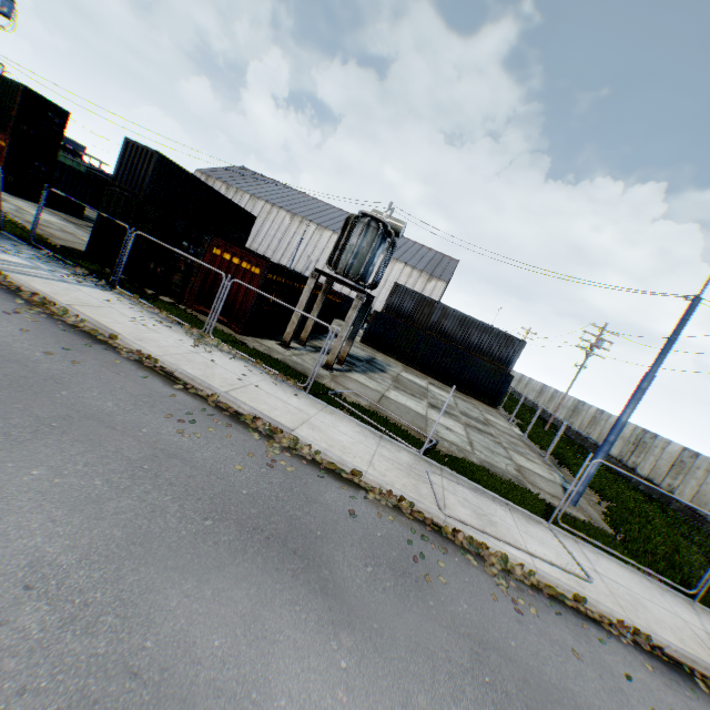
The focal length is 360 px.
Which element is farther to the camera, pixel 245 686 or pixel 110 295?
pixel 110 295

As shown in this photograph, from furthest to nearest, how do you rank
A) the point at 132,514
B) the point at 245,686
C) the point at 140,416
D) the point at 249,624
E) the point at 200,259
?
the point at 200,259
the point at 140,416
the point at 132,514
the point at 249,624
the point at 245,686

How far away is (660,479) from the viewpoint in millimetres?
21359

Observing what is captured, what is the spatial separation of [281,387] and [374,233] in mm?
7759

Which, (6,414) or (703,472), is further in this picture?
(703,472)

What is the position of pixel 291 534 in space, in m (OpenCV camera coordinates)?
(-0.92, 2.58, 5.12)

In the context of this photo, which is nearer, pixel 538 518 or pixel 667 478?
pixel 538 518

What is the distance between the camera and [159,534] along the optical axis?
414 centimetres

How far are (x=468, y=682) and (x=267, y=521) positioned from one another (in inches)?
122

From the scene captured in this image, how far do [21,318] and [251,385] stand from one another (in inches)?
196

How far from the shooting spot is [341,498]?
259 inches

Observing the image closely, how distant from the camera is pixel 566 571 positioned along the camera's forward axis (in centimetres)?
738

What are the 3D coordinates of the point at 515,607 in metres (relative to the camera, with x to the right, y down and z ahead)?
(2.64, 4.15, 5.84)

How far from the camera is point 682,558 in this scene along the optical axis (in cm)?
1110

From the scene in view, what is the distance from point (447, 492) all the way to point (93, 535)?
7.05 metres

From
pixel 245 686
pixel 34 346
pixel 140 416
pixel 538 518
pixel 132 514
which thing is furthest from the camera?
pixel 538 518

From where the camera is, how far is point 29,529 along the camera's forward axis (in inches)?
139

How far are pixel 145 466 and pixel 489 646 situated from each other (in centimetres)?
537

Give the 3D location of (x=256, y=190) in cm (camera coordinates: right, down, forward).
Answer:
(-1738, -2916, 6284)

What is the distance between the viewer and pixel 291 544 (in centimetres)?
493

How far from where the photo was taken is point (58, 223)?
62.5 ft

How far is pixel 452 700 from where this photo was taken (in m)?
3.83

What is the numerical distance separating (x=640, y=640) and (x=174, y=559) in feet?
27.1
